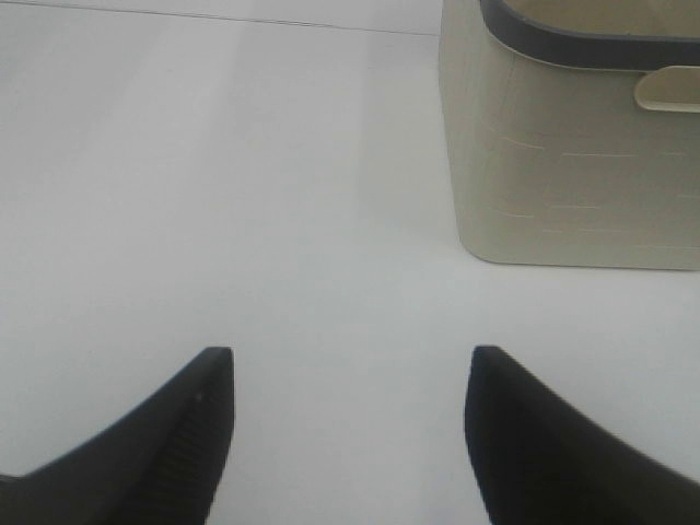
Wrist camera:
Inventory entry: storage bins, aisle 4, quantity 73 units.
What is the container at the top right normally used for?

Holding or storing things

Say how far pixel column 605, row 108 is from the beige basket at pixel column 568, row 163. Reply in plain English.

Pixel column 605, row 108 and the beige basket at pixel column 568, row 163 sit about 4.7 cm from each other.

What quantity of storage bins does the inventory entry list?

The entry lists 73 units of storage bins.

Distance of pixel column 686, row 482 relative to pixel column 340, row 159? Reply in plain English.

Pixel column 340, row 159 and pixel column 686, row 482 sit about 48.4 cm from each other.

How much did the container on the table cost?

The photo can't show what the container cost, so I can't tell.

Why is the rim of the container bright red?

The rim of the container isn't bright red; it is dark grey.

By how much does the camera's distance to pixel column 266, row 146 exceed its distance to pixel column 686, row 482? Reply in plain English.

In this image, pixel column 266, row 146 is behind pixel column 686, row 482 by roughly 47.8 cm.

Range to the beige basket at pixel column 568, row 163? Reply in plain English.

The beige basket at pixel column 568, row 163 has a depth from the camera of 36.4 cm.

